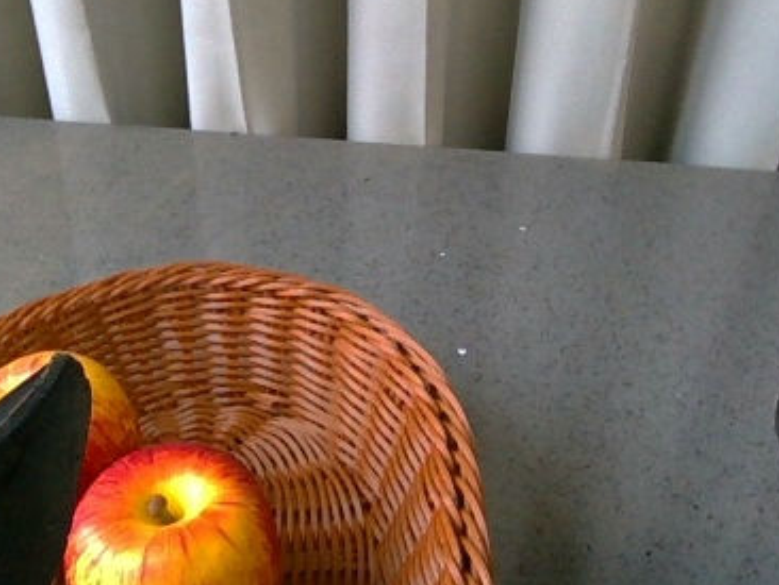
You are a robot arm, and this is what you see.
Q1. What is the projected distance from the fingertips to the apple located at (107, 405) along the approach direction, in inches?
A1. Estimated 6.6 inches.

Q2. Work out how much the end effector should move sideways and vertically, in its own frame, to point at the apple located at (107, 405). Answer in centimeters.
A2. You'd move 10.1 centimeters left and 16.0 centimeters down.

